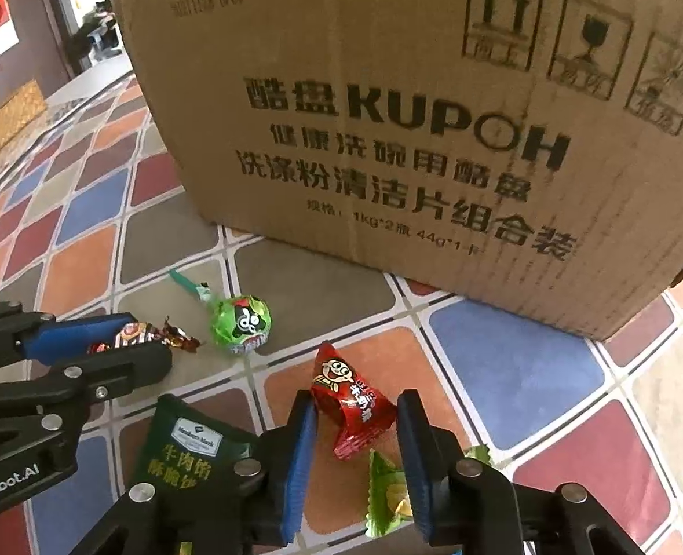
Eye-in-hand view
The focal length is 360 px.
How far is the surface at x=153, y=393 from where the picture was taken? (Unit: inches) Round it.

About 5 inches from the camera.

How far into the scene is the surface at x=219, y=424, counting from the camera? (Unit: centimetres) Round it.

Around 12 centimetres.

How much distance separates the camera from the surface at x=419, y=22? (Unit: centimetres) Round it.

Depth: 7 centimetres.

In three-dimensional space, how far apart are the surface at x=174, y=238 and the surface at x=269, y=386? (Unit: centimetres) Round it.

Best guess: 11 centimetres.

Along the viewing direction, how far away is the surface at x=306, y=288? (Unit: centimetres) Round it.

It's 16 centimetres away.

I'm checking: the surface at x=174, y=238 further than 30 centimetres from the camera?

No

